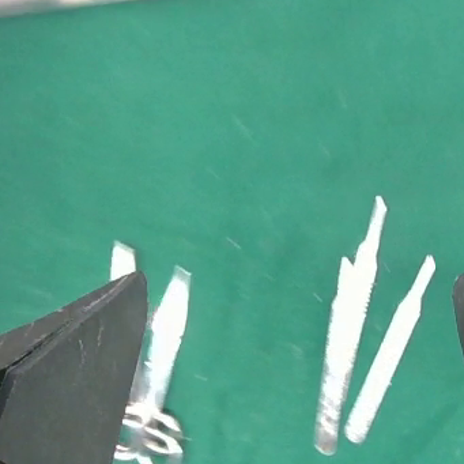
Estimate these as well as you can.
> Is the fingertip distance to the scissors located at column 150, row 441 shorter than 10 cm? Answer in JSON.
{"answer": false}
